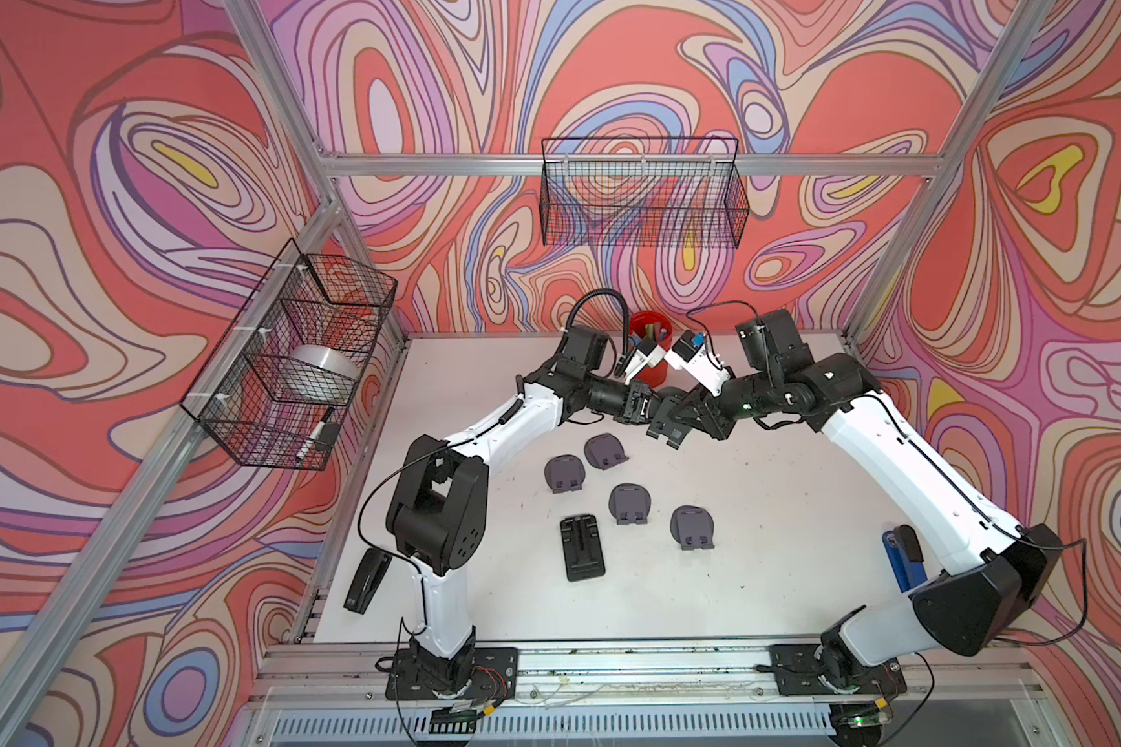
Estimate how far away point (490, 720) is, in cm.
71.2
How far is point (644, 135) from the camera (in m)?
0.900
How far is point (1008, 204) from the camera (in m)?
0.781
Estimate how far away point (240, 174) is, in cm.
73.1
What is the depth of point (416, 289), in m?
1.160
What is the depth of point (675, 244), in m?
1.085
